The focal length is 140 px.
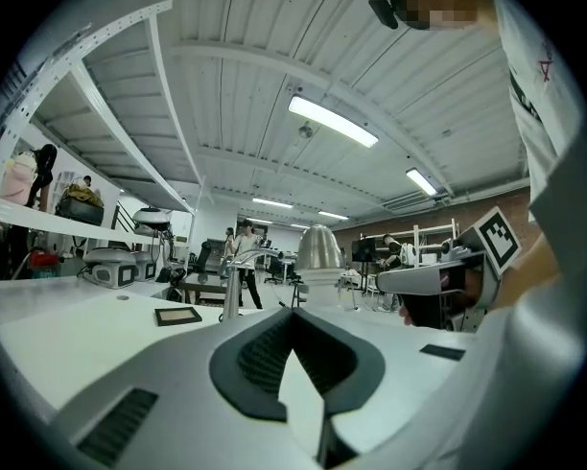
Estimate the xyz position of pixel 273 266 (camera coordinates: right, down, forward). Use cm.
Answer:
(-65.3, 104.4, 474.3)

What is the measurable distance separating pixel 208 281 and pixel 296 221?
12.396ft

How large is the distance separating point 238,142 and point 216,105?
0.801 m

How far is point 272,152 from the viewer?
247.7 centimetres

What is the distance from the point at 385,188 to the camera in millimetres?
3293

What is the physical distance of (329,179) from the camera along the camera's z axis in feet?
10.609

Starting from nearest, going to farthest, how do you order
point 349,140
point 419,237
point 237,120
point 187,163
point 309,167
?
point 187,163 < point 237,120 < point 349,140 < point 309,167 < point 419,237

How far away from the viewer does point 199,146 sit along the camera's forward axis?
220.7 centimetres

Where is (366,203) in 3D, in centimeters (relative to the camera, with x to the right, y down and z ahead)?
(231.5, -97.6, 426.2)

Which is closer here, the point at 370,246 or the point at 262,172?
the point at 262,172

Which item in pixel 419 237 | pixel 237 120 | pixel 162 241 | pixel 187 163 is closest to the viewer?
pixel 162 241

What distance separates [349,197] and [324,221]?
4.114ft

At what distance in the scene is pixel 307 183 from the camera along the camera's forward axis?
3552 millimetres

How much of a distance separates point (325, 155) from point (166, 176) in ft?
8.433

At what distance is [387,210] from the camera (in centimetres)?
429.8

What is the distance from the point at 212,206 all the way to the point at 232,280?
5.280m

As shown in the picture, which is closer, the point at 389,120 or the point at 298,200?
the point at 389,120

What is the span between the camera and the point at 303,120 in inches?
67.86

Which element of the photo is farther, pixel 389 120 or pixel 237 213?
pixel 237 213

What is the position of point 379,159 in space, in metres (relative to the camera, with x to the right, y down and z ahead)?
(1.612, -1.397, 2.316)

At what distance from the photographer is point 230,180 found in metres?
3.625

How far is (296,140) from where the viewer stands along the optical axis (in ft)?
5.988

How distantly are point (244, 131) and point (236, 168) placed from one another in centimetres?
117.7
